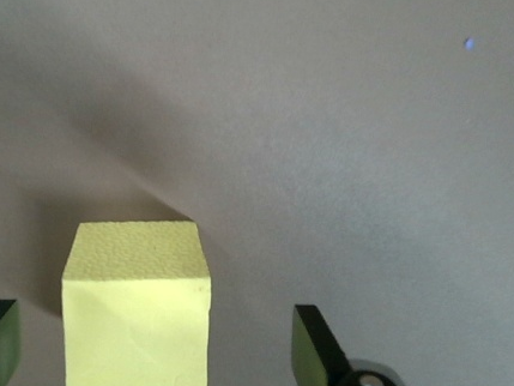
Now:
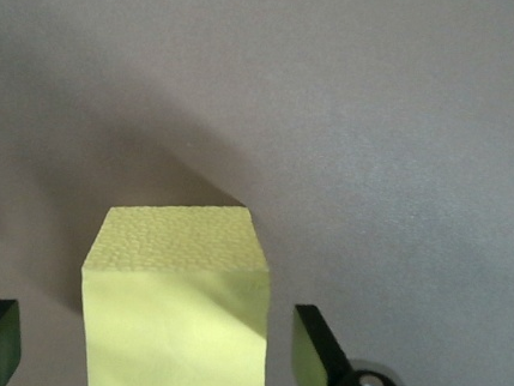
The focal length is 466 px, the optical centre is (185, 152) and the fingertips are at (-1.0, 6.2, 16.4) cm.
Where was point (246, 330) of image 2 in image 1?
[193, 324]
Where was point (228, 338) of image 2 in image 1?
[178, 331]
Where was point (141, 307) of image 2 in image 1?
[110, 308]
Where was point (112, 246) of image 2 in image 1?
[84, 259]
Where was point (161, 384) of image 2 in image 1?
[125, 368]
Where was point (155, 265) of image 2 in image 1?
[121, 275]
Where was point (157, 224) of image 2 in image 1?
[121, 239]
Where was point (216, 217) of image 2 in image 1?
[169, 231]
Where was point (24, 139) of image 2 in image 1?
[5, 155]
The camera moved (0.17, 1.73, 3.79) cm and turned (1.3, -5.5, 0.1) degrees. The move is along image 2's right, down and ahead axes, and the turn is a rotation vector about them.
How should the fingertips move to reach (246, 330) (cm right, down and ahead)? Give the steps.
Match in image 1: (193, 324)
Lens distortion: small
Without the rotation = (193, 324) rotated by (-1.3, 5.5, -0.1) degrees = (239, 337)
Disparity in x = 239 − 246 = -7 px, too small to triangulate
Depth by eye ≈ 14.4 cm
Right of the camera = (x − centre x) × depth / focal length = (246 − 185) × 14.4 / 466 = 1.9 cm
Down from the camera = (y − centre y) × depth / focal length = (330 − 152) × 14.4 / 466 = 5.5 cm
Offset = (right, down, depth) − fingertips = (1.9, 5.5, 14.4) − (-1.0, 6.2, 16.4) = (2.9, -0.7, -2.0) cm
Is that point where the fingertips would close? maybe
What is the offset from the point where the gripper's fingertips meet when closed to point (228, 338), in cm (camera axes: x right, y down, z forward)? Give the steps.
Match in image 1: (178, 331)
Lens distortion: small
Without the rotation = (178, 331) rotated by (-1.3, 5.5, -0.1) degrees = (223, 344)
Disparity in y = 344 − 338 = 6 px, too small to triangulate
Depth by eye ≈ 14.5 cm
Right of the camera = (x − centre x) × depth / focal length = (228 − 185) × 14.5 / 466 = 1.3 cm
Down from the camera = (y − centre y) × depth / focal length = (338 − 152) × 14.5 / 466 = 5.8 cm
Offset = (right, down, depth) − fingertips = (1.3, 5.8, 14.5) − (-1.0, 6.2, 16.4) = (2.3, -0.4, -1.9) cm
Is that point where the fingertips would close? maybe
